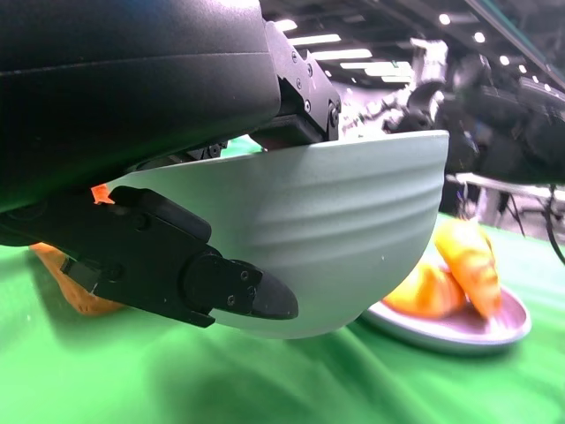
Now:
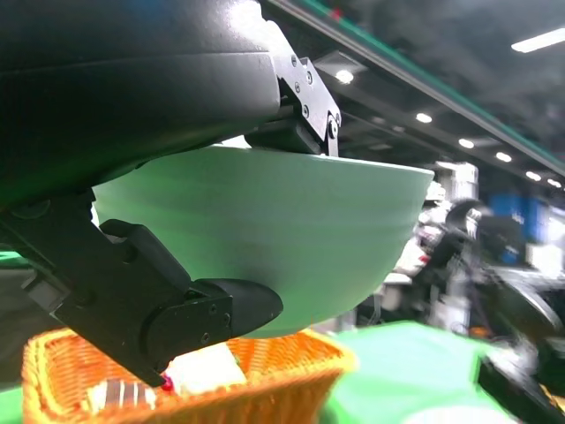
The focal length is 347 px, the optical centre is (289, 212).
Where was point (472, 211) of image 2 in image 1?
[437, 94]
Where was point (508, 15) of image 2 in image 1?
out of view
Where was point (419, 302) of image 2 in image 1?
hidden
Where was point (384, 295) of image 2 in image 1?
hidden
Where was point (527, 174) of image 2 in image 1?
[500, 58]
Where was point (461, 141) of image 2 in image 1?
[441, 17]
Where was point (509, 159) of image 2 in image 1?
[483, 39]
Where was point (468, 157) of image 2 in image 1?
[444, 36]
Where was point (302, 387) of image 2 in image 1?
hidden
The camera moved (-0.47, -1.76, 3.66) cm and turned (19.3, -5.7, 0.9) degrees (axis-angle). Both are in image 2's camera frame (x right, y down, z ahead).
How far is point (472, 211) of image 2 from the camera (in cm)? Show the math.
In image 1: (437, 94)
Lens distortion: small
Corrected for the turn = (437, 94) rotated by (-19.3, 5.7, -0.9) degrees = (469, 210)
Shift in x = 469 - 472 = -3 px, too small to triangulate
Depth: about 200.7 cm
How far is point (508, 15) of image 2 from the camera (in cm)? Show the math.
In image 1: out of view, so can't triangulate
Depth: about 364.9 cm
